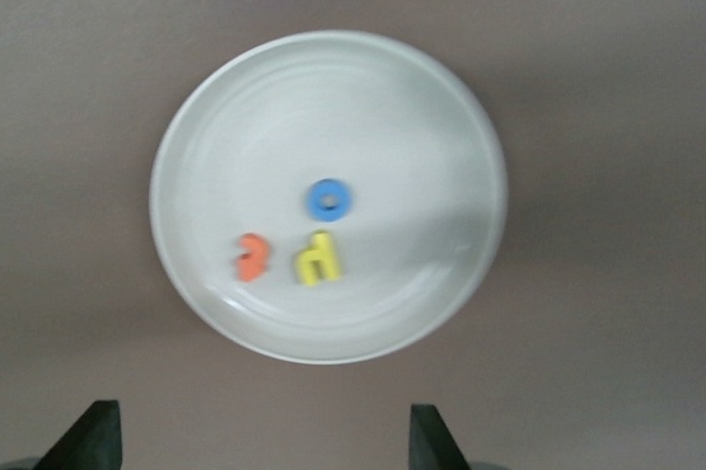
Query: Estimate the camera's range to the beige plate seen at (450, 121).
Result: It's 26.9 cm away.
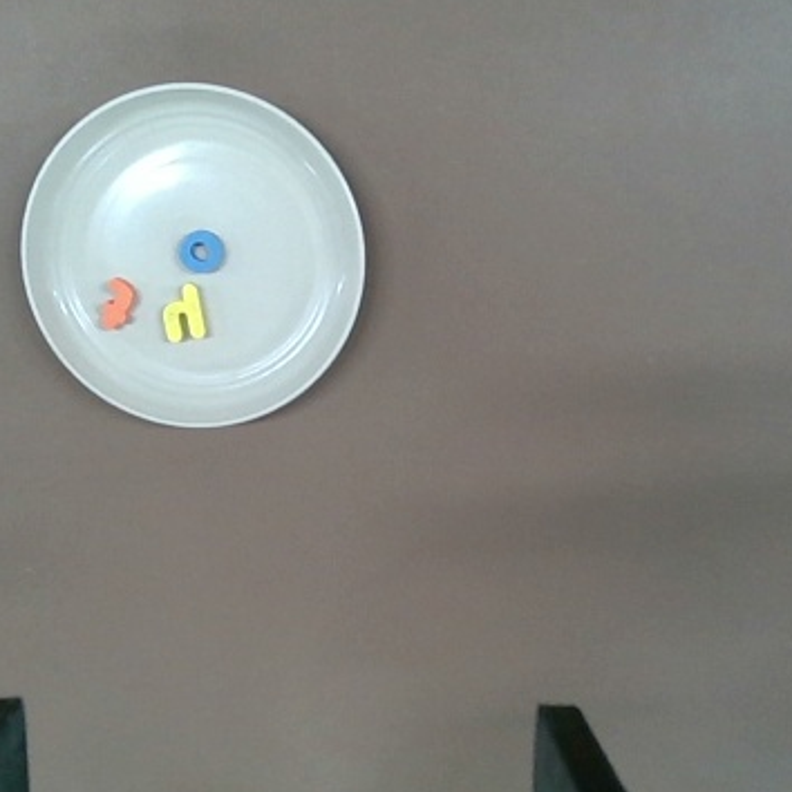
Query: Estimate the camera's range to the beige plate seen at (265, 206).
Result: It's 51.6 cm away.
